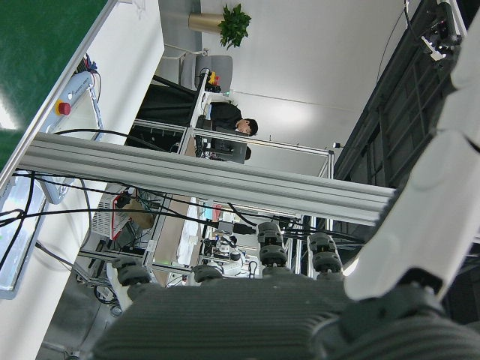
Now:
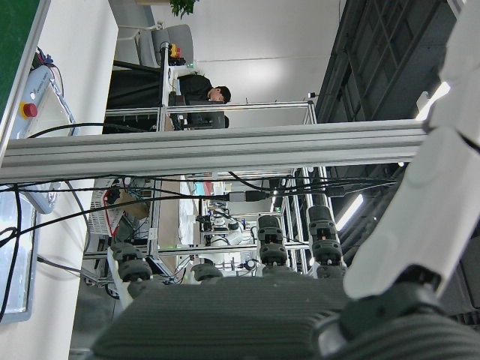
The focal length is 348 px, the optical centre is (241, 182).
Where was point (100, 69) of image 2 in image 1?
[137, 83]
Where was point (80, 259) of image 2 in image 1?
[75, 254]
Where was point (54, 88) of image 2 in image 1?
[91, 93]
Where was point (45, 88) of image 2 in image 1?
[82, 92]
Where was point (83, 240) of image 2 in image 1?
[83, 237]
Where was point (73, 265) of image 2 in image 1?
[67, 258]
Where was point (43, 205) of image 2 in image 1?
[53, 196]
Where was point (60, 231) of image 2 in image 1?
[63, 223]
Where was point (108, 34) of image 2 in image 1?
[153, 53]
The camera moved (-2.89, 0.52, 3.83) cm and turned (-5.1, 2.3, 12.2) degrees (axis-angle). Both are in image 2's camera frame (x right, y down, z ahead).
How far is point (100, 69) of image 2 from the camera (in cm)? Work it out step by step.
Match in image 1: (137, 83)
Lens distortion: small
Corrected for the turn = (137, 83) rotated by (5.1, -2.3, -12.2) degrees = (96, 74)
Parallax in y = 74 - 69 = 5 px, too small to triangulate
Estimated depth ≈ 139.0 cm
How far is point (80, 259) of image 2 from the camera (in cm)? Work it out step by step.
Match in image 1: (75, 254)
Lens distortion: small
Corrected for the turn = (75, 254) rotated by (5.1, -2.3, -12.2) degrees = (77, 258)
Parallax in x = 77 - 80 = -3 px, too small to triangulate
Estimated depth ≈ 114.8 cm
